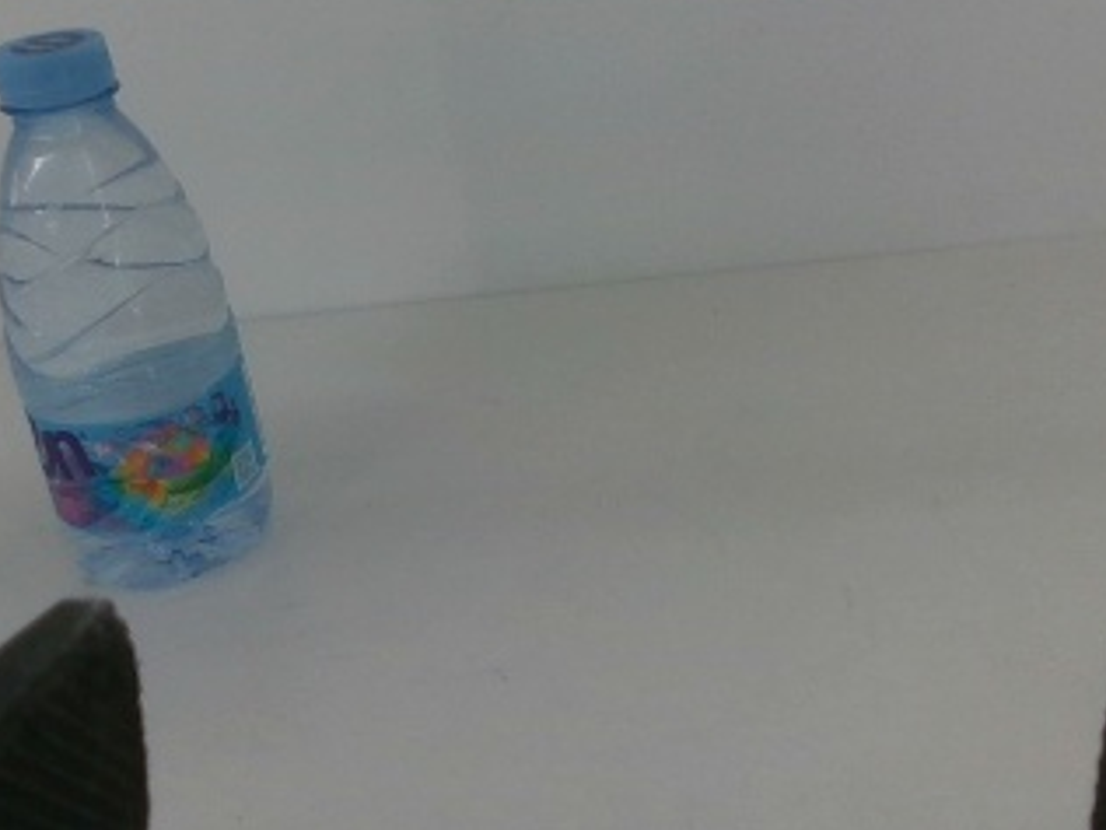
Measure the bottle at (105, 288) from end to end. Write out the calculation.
True size ≈ 16.5 cm
Edge pixels: (29, 36), (193, 575)
Apparent size = sqrt((193 - 29)^2 + (575 - 36)^2) = 563 px
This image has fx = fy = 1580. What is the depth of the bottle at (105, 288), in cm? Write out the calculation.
Distance = focal length * true size / apparent size = 1580 * 16.5 / 563 = 46.3 cm
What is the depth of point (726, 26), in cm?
60.6
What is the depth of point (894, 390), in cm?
54.3
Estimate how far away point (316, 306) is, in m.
0.659
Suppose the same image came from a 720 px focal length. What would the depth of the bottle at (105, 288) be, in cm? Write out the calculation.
Distance = focal length * true size / apparent size = 720 * 16.5 / 563 = 21.1 cm
